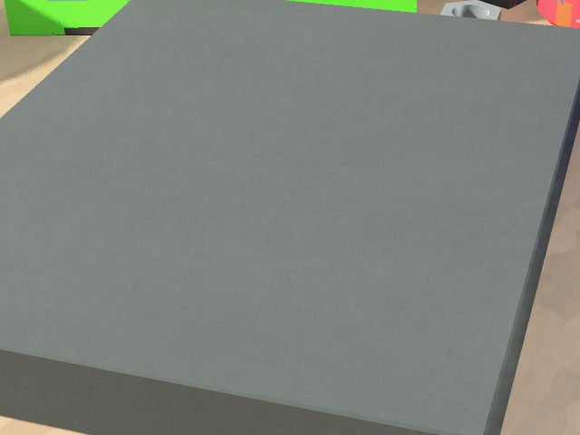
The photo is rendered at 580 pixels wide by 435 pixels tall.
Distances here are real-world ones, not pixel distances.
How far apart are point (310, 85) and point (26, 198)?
0.121m

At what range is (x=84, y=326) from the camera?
0.331 meters

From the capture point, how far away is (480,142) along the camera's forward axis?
0.411 metres

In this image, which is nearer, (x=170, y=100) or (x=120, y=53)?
(x=170, y=100)

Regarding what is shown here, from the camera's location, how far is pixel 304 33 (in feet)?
1.616

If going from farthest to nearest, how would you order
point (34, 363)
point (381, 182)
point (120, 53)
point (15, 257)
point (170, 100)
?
point (120, 53), point (170, 100), point (381, 182), point (15, 257), point (34, 363)

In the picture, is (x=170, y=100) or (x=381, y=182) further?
(x=170, y=100)

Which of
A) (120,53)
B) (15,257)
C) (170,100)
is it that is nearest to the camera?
(15,257)

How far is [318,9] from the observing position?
514 millimetres

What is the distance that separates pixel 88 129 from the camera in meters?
0.429

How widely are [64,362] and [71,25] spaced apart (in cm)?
27.8

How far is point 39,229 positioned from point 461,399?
0.486ft

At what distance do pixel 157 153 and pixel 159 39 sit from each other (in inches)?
3.79

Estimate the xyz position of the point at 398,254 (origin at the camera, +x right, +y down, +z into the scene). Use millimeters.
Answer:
(32, 11, 356)

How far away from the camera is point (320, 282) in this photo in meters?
0.345

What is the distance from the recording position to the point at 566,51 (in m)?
0.470

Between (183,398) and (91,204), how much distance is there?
0.096m

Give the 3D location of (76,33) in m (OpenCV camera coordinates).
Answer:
(-0.101, -0.087, 0.564)

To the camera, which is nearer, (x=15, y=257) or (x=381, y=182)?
(x=15, y=257)

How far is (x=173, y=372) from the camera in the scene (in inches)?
12.33

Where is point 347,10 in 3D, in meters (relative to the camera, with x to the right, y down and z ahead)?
(0.025, -0.089, 0.512)

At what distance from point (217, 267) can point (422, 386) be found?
0.257 ft

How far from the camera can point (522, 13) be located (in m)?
0.570
